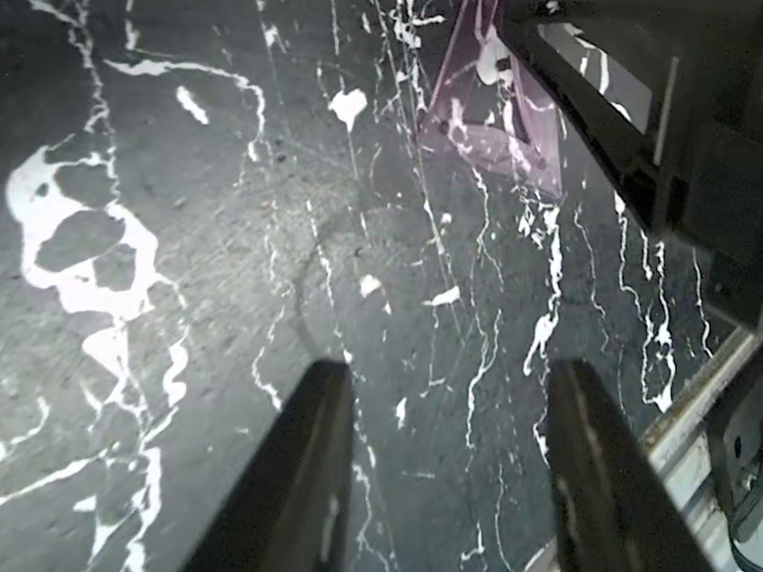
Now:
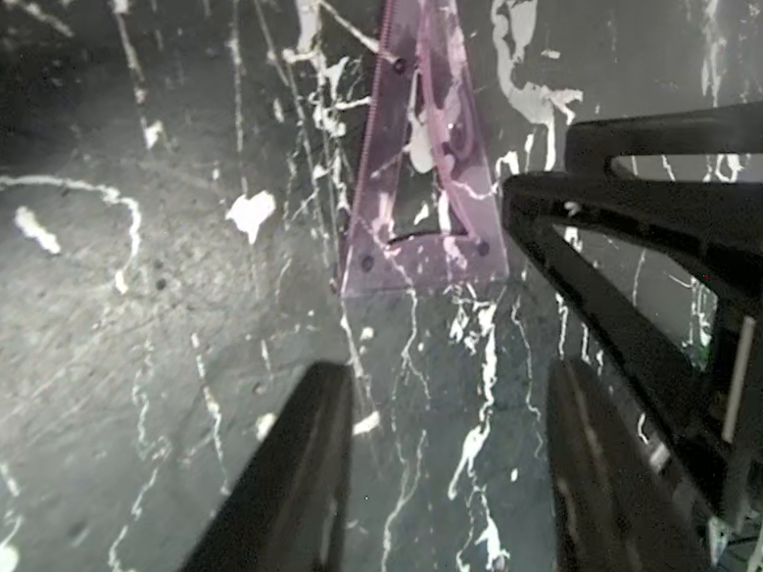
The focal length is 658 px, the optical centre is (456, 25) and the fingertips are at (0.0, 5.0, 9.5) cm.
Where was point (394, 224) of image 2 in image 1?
[465, 127]
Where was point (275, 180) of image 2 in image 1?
[366, 81]
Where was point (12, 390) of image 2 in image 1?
[179, 226]
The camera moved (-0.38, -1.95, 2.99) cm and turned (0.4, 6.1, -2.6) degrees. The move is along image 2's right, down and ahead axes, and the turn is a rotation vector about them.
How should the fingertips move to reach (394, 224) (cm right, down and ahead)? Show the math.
Same point in image 1: (465, 127)
Lens distortion: small
Without the rotation = (465, 127) rotated by (-0.4, -6.1, 2.6) degrees = (390, 131)
Parallax in y = 131 - 224 = -93 px
Pixels from centre = 131 - 25 = 106 px
Depth = (focal length · move down - pixels from centre · move ahead) / parallax = (658 · (-1.95) - 106 · 2.99) / (-93) = (-1283.1 - 316.94) / (-93) = -1600.04 / (-93) = 17.2 cm
Right of the camera ≈ -1.6 cm
Down from the camera ≈ 4.9 cm
From the fingertips = (right, down, depth) - fingertips = (-1.6, 4.9, 17.2) - (0.0, 5.0, 9.5) = (-1.6, -0.1, 7.7) cm
If I closed now, would that point be between the fingertips? no
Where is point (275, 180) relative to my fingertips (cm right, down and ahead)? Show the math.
Same point in image 1: (366, 81)
Lens distortion: small
Without the rotation = (366, 81) rotated by (-0.4, -6.1, 2.6) degrees = (291, 81)
Parallax in y = 81 - 180 = -99 px
Pixels from centre = 81 - 25 = 56 px
Depth = (focal length · move down - pixels from centre · move ahead) / parallax = (658 · (-1.95) - 56 · 2.99) / (-99) = (-1283.1 - 167.44) / (-99) = -1450.54 / (-99) = 14.7 cm
Right of the camera ≈ -4.0 cm
Down from the camera ≈ 3.2 cm
From the fingertips = (right, down, depth) - fingertips = (-4.0, 3.2, 14.7) - (0.0, 5.0, 9.5) = (-4.0, -1.8, 5.2) cm
If I closed now, would that point be between the fingertips? no
